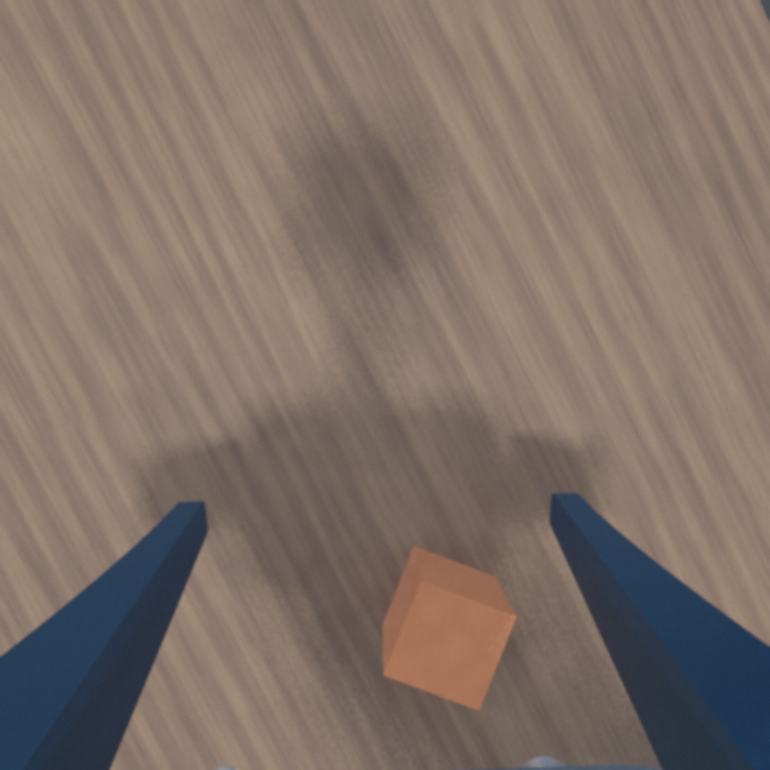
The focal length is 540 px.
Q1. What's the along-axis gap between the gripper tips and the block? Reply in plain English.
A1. Around 0.6 cm to go.

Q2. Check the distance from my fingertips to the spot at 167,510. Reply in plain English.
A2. 9.3 cm from the fingertips.

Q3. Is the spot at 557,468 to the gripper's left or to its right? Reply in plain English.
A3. That's right.

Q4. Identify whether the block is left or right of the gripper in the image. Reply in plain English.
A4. Right, I think.

